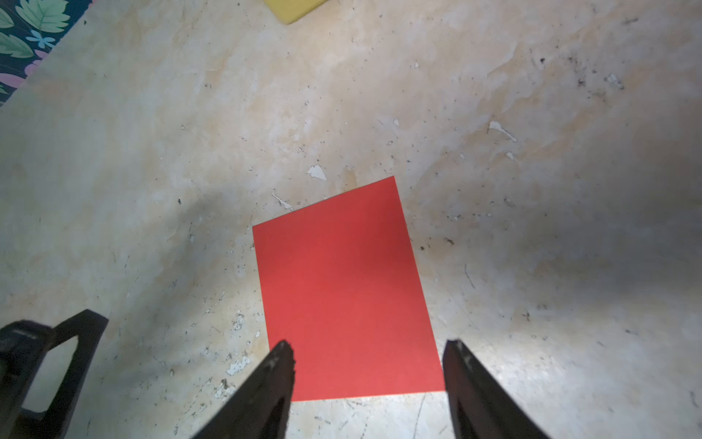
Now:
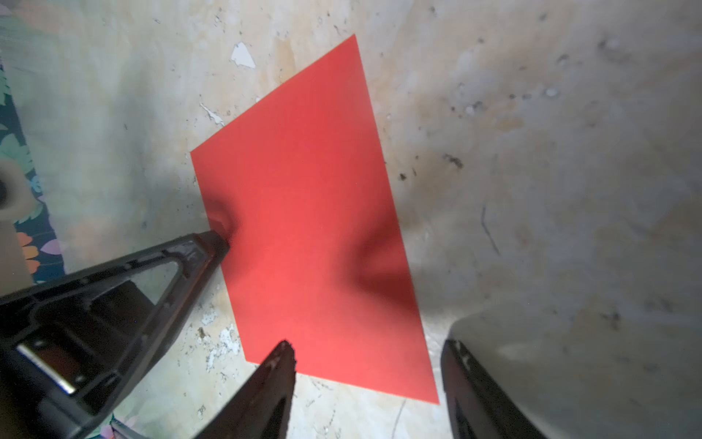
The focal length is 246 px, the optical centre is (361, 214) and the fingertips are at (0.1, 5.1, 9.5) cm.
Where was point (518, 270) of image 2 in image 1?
[484, 295]
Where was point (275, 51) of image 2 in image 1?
[343, 174]
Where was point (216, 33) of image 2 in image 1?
[298, 157]
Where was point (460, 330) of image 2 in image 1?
[458, 334]
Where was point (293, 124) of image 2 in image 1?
[351, 215]
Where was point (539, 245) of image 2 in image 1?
[492, 282]
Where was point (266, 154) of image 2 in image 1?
[327, 231]
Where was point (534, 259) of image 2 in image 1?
[491, 289]
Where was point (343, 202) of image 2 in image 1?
[383, 262]
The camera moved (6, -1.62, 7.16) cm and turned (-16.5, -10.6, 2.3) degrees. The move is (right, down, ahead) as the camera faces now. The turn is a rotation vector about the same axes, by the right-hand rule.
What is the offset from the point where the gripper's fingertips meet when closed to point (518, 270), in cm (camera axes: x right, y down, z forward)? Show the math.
Same point in image 1: (484, 295)
Lens distortion: small, but non-square pixels can throw off triangulation
Estimated depth ≈ 8.0 cm
Right of the camera = (x − centre x) × depth / focal length = (518 − 361) × 8.0 / 246 = 5.1 cm
Down from the camera = (y − centre y) × depth / focal length = (270 − 214) × 8.0 / 246 = 1.8 cm
Offset = (right, down, depth) − fingertips = (5.1, 1.8, 8.0) − (0.1, 5.1, 9.5) = (5.0, -3.3, -1.5) cm
Would closing now pinch that exact spot? no
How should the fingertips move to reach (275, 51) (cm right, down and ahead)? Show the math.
Same point in image 1: (343, 174)
Lens distortion: small
Without the rotation = (343, 174) rotated by (16.5, 10.6, -2.3) degrees = (386, 95)
Shift in x = 386 − 275 = 111 px
Pixels from centre = 386 − 361 = 25 px
Depth = (focal length × move right − pixels from centre × move ahead) / shift = (246 × 6 − 25 × 7.16) / 111 = (1476 − 179) / 111 = 1297 / 111 = 11.7 cm
Right of the camera ≈ -4.1 cm
Down from the camera ≈ -7.2 cm
Offset = (right, down, depth) − fingertips = (-4.1, -7.2, 11.7) − (0.1, 5.1, 9.5) = (-4.2, -12.3, 2.2) cm
Would closing now pinch that exact spot? no
